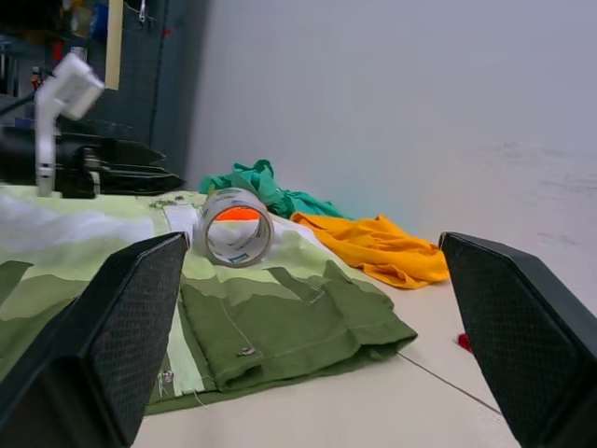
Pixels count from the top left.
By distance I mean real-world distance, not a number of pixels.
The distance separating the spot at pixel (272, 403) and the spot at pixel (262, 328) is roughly 7.4cm.
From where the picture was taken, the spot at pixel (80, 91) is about 27.6cm away.
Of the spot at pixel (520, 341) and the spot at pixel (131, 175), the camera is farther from the spot at pixel (131, 175).
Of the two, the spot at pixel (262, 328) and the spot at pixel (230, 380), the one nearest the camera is the spot at pixel (230, 380).
